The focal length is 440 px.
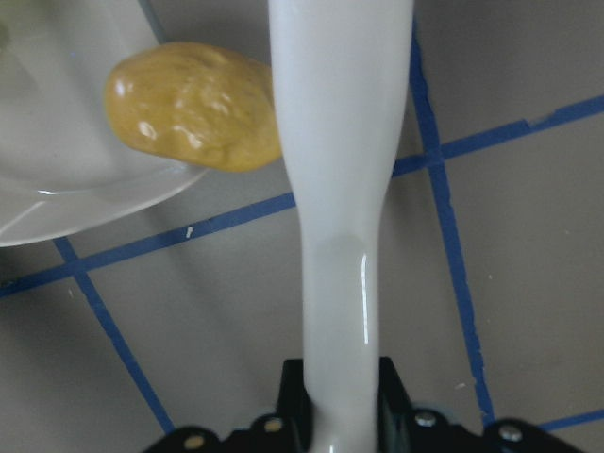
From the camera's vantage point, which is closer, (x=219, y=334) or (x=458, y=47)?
(x=458, y=47)

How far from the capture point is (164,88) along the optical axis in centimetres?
19.7

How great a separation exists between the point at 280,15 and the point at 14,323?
11.91 inches

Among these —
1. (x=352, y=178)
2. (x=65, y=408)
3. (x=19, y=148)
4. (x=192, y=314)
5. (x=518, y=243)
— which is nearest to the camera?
(x=352, y=178)

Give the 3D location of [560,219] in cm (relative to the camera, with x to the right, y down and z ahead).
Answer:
(16.0, -0.5, 27.2)

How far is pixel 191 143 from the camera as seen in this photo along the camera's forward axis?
0.672 ft

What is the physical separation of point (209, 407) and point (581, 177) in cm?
30.0

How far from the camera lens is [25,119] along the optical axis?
0.821ft

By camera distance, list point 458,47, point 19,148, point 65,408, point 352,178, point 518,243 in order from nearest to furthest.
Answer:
point 352,178 < point 458,47 < point 19,148 < point 518,243 < point 65,408

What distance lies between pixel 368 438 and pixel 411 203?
0.167 m

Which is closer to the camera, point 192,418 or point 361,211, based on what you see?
point 361,211

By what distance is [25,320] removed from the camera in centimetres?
30.6

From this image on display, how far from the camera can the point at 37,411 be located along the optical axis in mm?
338

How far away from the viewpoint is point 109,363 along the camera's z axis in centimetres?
31.9

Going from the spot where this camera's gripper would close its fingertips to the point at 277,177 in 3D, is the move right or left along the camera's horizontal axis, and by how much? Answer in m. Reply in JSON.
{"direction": "left", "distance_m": 0.027}

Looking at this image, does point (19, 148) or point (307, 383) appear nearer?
point (307, 383)

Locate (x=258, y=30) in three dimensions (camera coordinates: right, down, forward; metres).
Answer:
(-0.024, -0.106, 0.235)

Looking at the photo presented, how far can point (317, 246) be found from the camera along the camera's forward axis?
0.407ft

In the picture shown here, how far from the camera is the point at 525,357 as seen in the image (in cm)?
31.3

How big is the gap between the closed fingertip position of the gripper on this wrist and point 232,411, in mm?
204

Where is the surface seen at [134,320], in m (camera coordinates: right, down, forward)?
(-0.117, 0.064, 0.305)

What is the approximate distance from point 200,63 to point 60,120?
0.106m

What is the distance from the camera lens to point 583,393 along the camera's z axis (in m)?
0.325

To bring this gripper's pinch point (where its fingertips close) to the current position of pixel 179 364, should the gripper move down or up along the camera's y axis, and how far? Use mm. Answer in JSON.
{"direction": "down", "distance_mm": 42}

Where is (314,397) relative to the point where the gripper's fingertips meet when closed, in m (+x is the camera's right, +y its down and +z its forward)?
(-0.009, -0.008, -0.032)

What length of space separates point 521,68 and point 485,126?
3.5 centimetres

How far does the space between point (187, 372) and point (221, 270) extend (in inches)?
3.54
